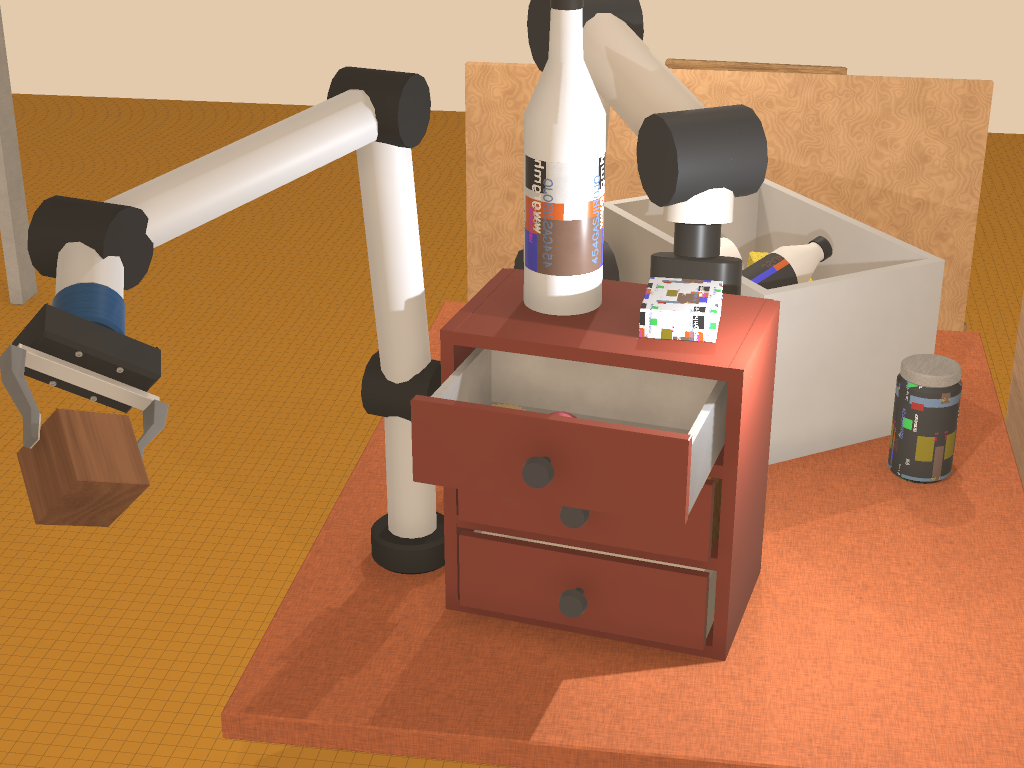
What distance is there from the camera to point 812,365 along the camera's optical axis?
6.168 ft

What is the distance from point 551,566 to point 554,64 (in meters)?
0.47

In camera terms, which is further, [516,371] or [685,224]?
[685,224]

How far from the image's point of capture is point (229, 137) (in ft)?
20.66

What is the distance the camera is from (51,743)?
2.76 meters

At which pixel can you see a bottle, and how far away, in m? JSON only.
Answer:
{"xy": [564, 176], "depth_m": 1.469}

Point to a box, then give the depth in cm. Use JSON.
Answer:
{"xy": [681, 309], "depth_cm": 146.2}

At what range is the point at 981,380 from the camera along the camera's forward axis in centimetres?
213.2

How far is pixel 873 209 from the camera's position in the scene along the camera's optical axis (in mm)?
2486

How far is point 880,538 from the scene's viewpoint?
1.75 metres

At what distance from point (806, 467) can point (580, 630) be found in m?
0.46

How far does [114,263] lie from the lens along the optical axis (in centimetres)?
125.9

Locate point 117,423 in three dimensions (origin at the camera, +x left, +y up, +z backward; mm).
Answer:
(283, -28, -1151)

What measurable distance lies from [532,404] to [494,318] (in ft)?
0.32

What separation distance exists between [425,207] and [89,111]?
195.1 cm

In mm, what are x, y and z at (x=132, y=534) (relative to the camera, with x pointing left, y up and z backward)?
(812, -322, -3427)

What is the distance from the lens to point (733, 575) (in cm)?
150.9

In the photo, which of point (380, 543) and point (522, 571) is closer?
point (522, 571)

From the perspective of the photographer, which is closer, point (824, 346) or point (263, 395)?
point (824, 346)
